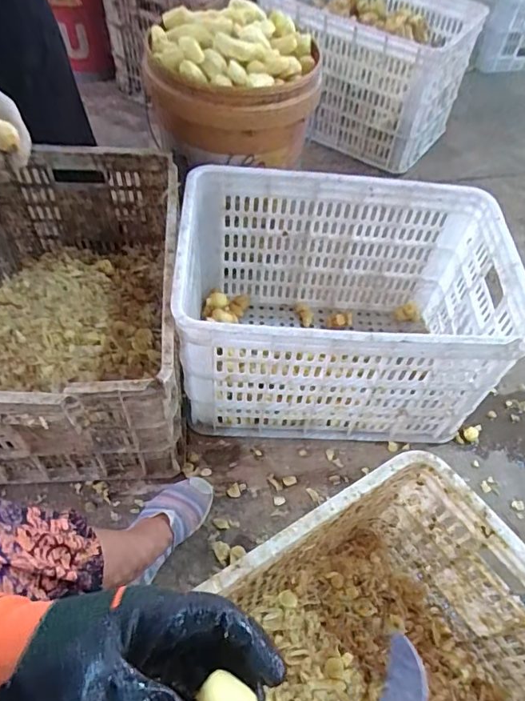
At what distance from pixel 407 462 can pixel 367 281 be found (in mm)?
576

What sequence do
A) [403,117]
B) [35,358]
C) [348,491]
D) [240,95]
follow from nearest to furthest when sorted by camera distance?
[348,491]
[35,358]
[240,95]
[403,117]

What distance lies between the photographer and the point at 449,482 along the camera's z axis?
509 mm

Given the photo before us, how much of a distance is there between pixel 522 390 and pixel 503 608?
1.868ft

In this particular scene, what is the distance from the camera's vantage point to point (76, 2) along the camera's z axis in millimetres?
1453

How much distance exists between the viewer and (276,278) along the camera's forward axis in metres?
1.023

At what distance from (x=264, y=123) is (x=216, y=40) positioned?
0.475 ft

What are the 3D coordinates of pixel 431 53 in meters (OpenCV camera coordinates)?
(0.399, -0.666, 1.270)

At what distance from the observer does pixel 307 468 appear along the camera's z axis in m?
0.812

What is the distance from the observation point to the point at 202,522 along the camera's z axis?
71.7 centimetres

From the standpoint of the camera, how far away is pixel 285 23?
96.7cm

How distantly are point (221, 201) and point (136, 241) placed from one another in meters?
0.225

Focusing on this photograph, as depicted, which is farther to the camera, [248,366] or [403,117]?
[403,117]

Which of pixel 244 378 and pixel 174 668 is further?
pixel 244 378

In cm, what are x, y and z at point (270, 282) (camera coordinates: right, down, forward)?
(1.7, -12.3, 102.8)

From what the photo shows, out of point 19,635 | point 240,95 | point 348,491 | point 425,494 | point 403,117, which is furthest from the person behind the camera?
point 403,117

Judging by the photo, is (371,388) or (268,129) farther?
(268,129)

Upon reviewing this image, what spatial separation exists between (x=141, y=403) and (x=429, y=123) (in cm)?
121.3

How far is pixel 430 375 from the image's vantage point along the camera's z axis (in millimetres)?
717

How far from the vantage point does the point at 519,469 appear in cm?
84.0

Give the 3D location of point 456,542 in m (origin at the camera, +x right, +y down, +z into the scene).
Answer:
(0.235, 0.235, 0.531)

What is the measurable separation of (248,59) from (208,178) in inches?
8.15

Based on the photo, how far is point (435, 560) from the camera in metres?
0.576
